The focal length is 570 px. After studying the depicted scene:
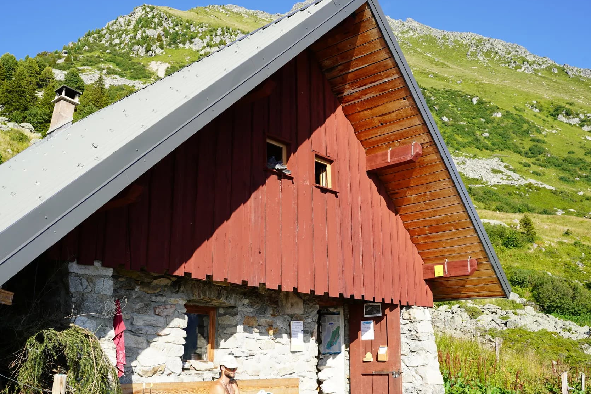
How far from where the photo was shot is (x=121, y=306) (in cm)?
603

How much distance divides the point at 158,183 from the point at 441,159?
15.8ft

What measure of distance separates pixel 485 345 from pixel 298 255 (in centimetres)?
1278

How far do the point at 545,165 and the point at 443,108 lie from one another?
16.0 m

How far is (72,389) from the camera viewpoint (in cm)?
478

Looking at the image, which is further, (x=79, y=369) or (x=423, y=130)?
(x=423, y=130)

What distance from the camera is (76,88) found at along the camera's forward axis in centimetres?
4666

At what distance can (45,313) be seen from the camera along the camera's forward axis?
5.47 m

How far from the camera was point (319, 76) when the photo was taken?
29.9ft

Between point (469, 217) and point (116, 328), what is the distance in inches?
239

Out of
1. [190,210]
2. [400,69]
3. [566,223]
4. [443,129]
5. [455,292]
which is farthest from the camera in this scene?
[443,129]

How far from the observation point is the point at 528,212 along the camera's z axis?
4588 cm

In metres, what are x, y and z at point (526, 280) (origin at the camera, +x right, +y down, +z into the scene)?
(12.07, 4.38, 29.91)

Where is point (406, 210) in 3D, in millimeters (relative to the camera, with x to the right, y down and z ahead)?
(1940, 246, 9997)

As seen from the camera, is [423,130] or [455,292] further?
[455,292]

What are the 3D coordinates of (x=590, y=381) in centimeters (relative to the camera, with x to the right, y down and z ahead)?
(788, 493, 1530)

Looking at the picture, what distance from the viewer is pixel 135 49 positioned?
70.9 metres

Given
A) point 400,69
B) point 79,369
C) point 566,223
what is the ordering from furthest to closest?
point 566,223
point 400,69
point 79,369

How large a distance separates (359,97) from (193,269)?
4.34 m

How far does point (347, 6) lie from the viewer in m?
7.68

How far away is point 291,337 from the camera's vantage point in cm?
850

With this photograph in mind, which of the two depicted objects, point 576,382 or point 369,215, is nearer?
point 369,215

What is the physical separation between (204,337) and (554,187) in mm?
55003
